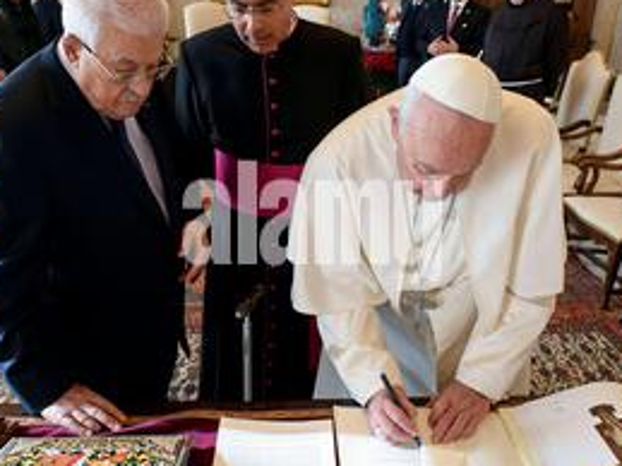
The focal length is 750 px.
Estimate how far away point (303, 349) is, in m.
1.895
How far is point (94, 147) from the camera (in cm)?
119.4
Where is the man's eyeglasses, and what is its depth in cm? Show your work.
Pixel: (135, 73)
Edge pixels: (80, 44), (169, 73)
Size in the image = √((169 − 80)² + (73 − 44)²) = 94 px
Real size ≈ 14.3 cm
Distance = focal length × real size ÷ size in the image = 750 × 14.3 ÷ 94 = 114.1 cm
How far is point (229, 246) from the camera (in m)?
1.836
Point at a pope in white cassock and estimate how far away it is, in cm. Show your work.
Pixel: (433, 248)
Edge pixels: (399, 440), (462, 56)
Size in the image = √((462 − 399)² + (440 − 56)²) = 389 px
Real size ≈ 70.9 cm
Distance = focal length × real size ÷ size in the image = 750 × 70.9 ÷ 389 = 136.7 cm
